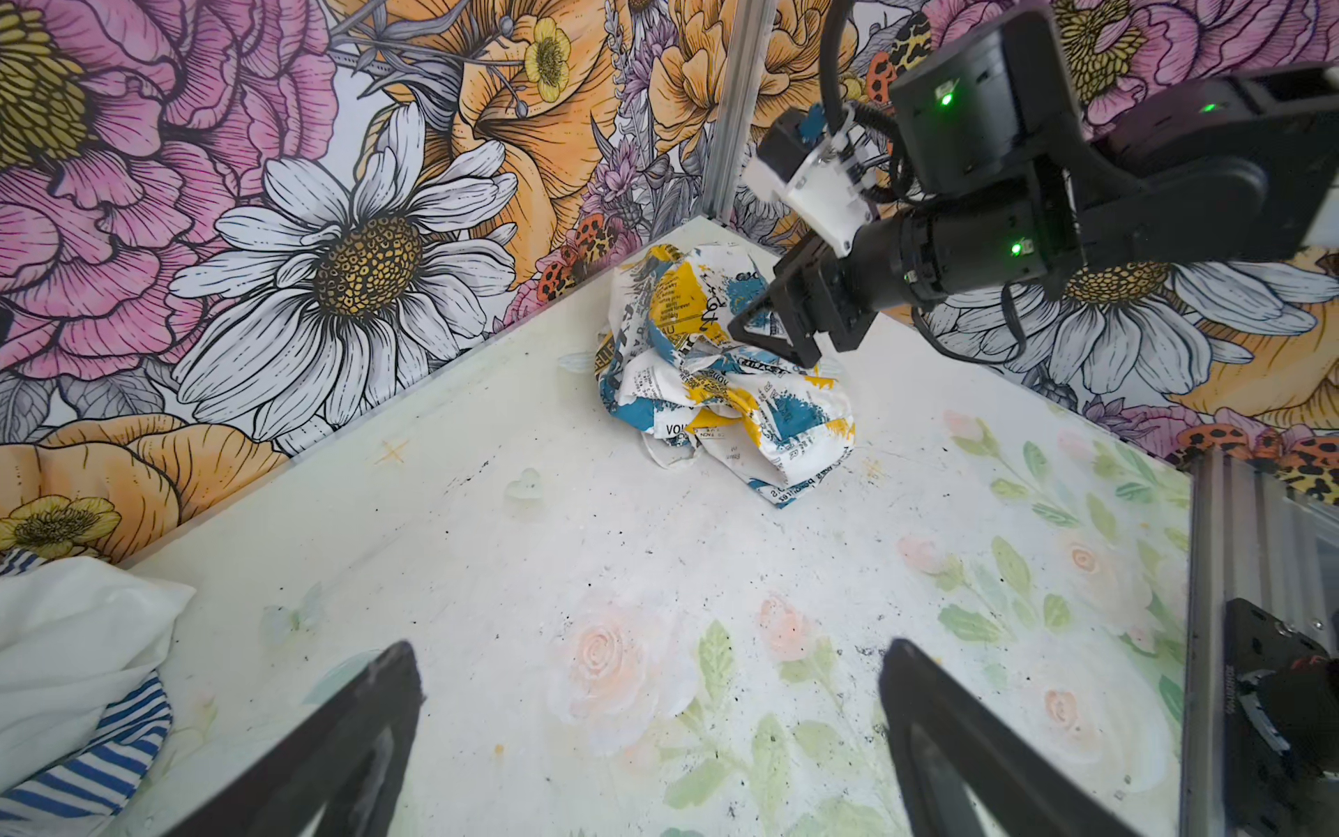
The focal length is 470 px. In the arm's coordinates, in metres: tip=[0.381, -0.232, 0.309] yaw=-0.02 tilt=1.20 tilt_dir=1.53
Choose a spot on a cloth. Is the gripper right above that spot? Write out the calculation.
Cloth: pixel (694, 388)
Where the gripper would land: (621, 805)
Gap right in the image ≈ 0.055 m
Gap up in the image ≈ 0.285 m
Image right, in the arm's axes = (cos(yaw), sin(yaw)) = (cos(-0.02), sin(-0.02)) = (1.000, -0.020)
Image up, in the arm's axes = (-sin(yaw), cos(yaw)) = (0.020, 1.000)
Move = gap right × image right + gap up × image up = 0.055 × (1.000, -0.020) + 0.285 × (0.020, 1.000) = (0.061, 0.284) m
New position = tip + move = (0.381, -0.232) + (0.061, 0.284) = (0.442, 0.052) m
Length of the move = √(0.061² + 0.284²) = 0.290 m
Lined up (within 0.02 m)? 0.290 ≥ 0.02, so no
